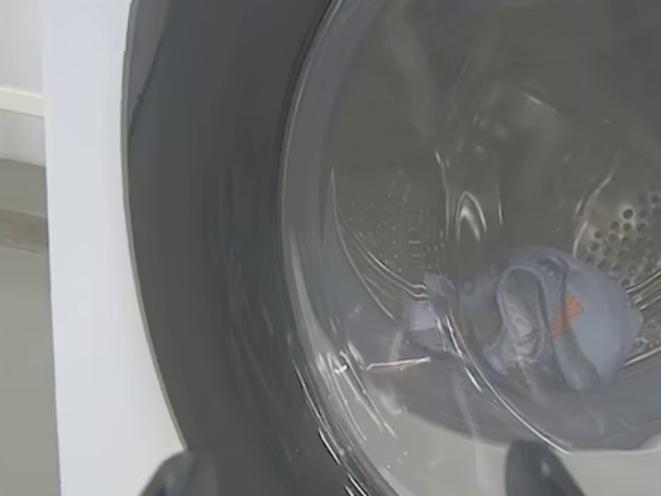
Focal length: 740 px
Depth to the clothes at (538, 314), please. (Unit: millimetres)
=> 482 mm
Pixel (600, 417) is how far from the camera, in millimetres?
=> 454 mm
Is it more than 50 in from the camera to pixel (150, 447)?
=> No
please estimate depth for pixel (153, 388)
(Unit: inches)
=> 18.6 in
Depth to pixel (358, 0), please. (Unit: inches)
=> 14.8 in
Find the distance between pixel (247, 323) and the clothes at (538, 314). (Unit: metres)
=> 0.200 m
